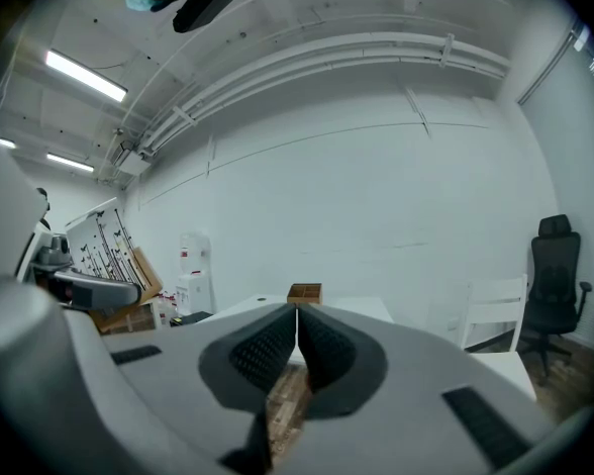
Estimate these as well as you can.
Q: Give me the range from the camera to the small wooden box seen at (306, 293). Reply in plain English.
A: The distance between the lens and the small wooden box seen at (306, 293) is 35.9 in.
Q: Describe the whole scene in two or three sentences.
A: A wide-angle view from a gripper looks across a room with a large, mostly bare white wall and pipes running along the top. A small brown box sits on a white surface ahead, with seating on the right and assorted equipment on the left. Long bright light fixtures hang from the ceiling at the upper left.
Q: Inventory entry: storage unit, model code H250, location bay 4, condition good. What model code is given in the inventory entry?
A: H250
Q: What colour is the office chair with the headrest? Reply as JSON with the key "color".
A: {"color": "black"}
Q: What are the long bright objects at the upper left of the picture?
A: Ceiling lights
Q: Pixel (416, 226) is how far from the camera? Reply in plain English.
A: Along the camera's viewing axis, pixel (416, 226) is 40.4 in out.
